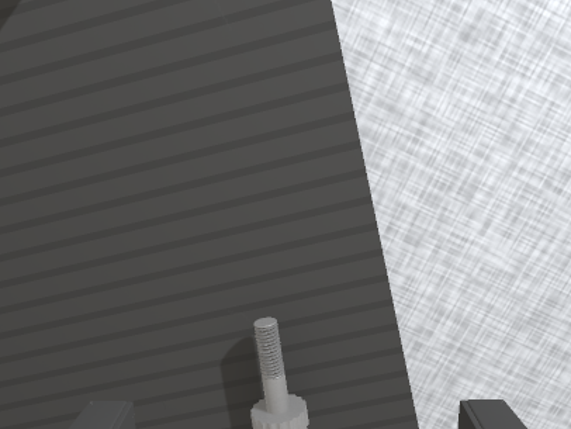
Between the bolt @ (277, 407) and the spot at pixel (135, 2), what's the distance in cm? Tell me briefly.
The distance is about 16.7 cm.
If I'm looking through this camera, how far away is the bolt @ (277, 407) in cm? Tell me briefly.
Roughly 21.7 cm from the viewpoint.
dist the spot at pixel (443, 348) to the spot at pixel (69, 16) in cm? Tell me briefly.
Straight line: 20.2 cm.
Under 10 cm from the camera, the spot at pixel (33, 401)? Answer yes or no.
No.
depth of the spot at pixel (69, 16)
Measure in cm. Tell me briefly.
20.8 cm, roughly.
is the spot at pixel (380, 402) closer than 40 cm to the camera
Answer yes or no.
Yes.
how far between the spot at pixel (33, 401) and the spot at pixel (380, 402)
Measure in cm. Tell me briefly.
Roughly 15.8 cm in a straight line.
